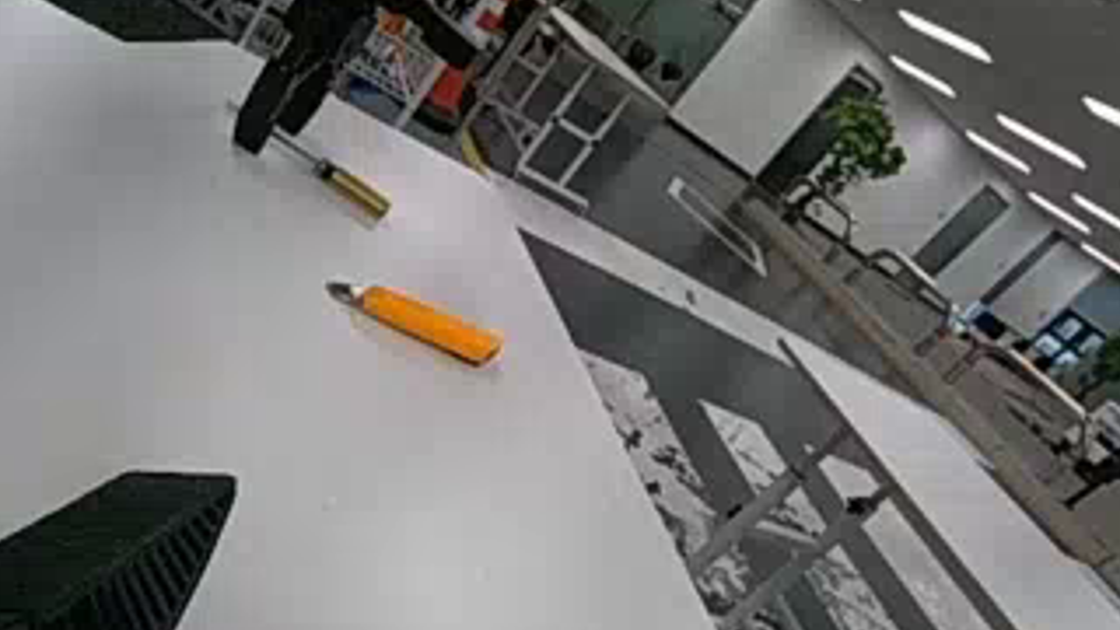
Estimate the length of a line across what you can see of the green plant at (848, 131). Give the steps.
Actual size ≈ 78.6 cm
Edges: (839, 104), (865, 180)
Size in pixels = √((865 - 839)² + (180 - 104)²) = 80 px
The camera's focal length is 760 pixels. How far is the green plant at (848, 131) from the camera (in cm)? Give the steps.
Depth = focal length · actual size / size in pixels = 760 · 78.6 / 80 = 746.7 cm
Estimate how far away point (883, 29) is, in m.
7.230
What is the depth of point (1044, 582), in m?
1.179
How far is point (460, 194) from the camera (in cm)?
93.0
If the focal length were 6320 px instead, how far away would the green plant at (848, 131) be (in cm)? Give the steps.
Depth = focal length · actual size / size in pixels = 6320 · 78.6 / 80 = 6209.4 cm
